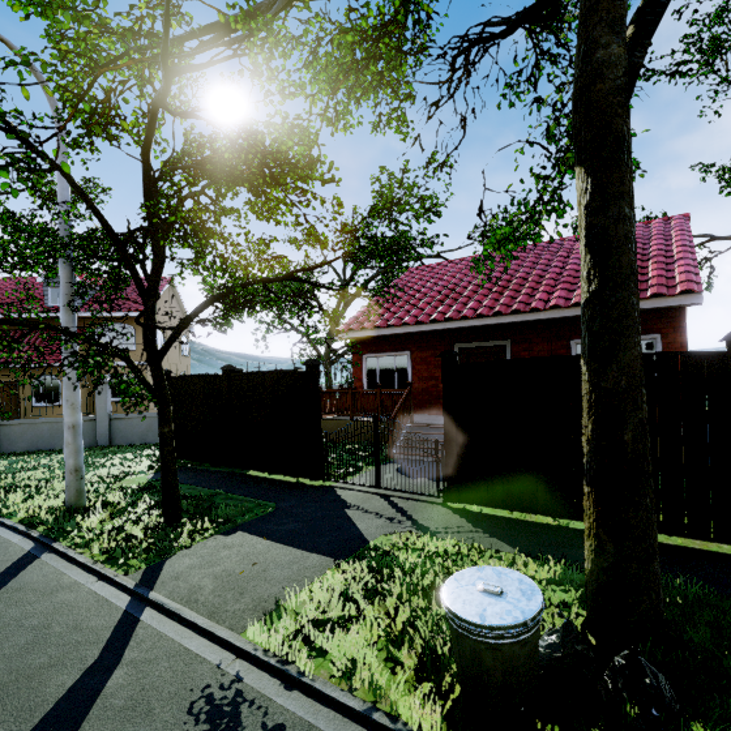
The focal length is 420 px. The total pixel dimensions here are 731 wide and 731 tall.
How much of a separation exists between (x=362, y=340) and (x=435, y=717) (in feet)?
42.0

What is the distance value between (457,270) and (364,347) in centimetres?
493

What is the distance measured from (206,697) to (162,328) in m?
4.88

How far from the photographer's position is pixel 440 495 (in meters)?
7.65

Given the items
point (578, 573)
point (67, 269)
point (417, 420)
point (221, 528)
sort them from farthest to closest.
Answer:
point (417, 420), point (67, 269), point (221, 528), point (578, 573)

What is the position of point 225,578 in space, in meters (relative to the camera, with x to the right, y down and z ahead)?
(-1.71, 2.63, 5.17)

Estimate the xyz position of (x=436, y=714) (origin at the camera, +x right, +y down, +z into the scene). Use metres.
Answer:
(0.49, 2.37, 2.77)

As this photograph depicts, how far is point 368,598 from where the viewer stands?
4.44 metres

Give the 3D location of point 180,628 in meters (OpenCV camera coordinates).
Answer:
(-1.86, 2.67, 4.28)

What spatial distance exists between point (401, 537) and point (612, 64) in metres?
5.60

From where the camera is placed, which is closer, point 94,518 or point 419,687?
point 419,687

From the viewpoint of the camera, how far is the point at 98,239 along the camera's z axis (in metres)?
7.66

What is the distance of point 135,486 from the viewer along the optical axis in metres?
9.34

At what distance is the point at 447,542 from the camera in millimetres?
5371

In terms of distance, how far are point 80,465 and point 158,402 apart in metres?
2.53

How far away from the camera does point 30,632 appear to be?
4.35 m

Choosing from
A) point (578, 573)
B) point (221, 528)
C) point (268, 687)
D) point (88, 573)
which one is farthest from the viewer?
point (221, 528)

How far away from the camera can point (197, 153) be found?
22.6ft

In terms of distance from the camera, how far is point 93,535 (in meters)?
6.92

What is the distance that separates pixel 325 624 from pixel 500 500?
11.7ft

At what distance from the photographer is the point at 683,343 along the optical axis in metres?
9.49

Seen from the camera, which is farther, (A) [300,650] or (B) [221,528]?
(B) [221,528]

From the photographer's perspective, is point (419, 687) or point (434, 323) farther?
point (434, 323)
